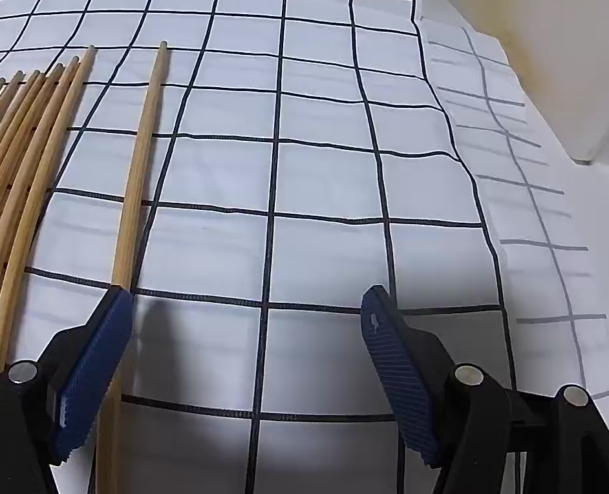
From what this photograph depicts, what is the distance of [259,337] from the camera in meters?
0.130

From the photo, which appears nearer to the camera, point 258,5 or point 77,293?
point 77,293

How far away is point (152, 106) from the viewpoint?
177 mm

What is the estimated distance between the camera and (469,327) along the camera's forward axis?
0.141 m

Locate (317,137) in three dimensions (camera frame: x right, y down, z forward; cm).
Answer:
(0.7, -5.1, 18.1)

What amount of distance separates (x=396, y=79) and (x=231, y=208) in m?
0.140

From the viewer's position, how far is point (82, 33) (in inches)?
8.09

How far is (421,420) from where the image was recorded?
7.5 centimetres

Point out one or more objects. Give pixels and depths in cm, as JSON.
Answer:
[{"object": "cloth", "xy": [309, 174], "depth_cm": 16.8}]

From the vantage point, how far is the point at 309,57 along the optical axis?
0.731 ft

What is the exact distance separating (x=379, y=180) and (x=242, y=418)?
112 mm

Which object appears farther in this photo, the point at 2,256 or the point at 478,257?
the point at 478,257

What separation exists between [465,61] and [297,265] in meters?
0.200

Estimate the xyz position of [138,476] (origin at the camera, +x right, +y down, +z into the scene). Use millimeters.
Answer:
(-47, 71, 98)

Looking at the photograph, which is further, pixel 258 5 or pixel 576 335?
pixel 258 5

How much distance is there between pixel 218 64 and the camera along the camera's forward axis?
0.673ft

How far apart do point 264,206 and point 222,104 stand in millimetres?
66

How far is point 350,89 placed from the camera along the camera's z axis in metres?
0.209
